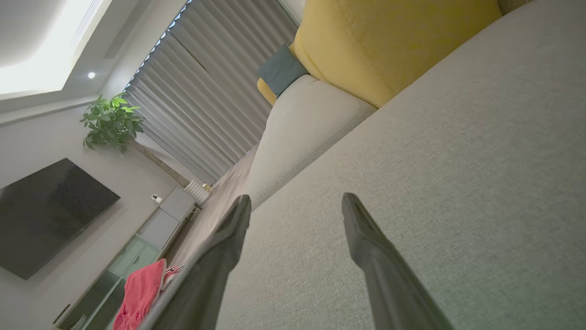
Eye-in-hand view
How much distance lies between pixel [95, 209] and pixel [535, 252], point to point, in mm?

3211 millimeters.

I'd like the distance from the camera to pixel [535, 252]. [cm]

13.4 centimeters.

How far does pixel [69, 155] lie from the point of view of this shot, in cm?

256.6 centimeters.

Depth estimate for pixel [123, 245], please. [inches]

84.5 inches.

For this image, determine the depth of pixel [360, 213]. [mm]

93 millimeters.

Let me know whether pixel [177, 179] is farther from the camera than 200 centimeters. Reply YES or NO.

YES.

